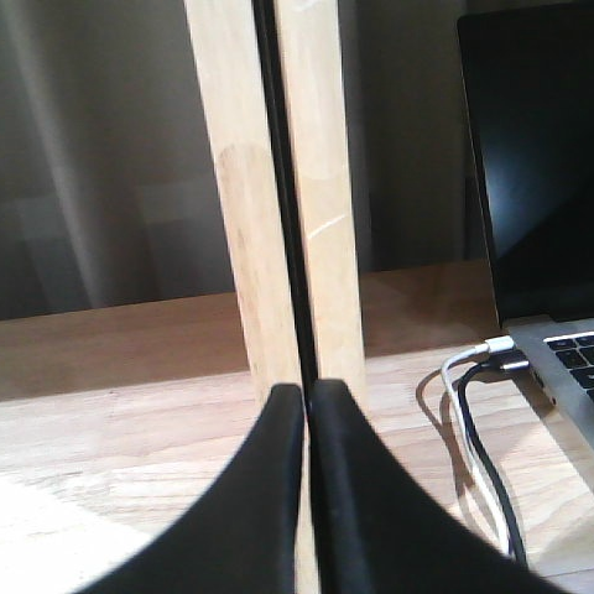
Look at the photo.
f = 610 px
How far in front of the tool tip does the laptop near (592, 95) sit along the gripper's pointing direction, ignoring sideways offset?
13.2 in.
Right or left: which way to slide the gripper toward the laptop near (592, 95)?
Right.
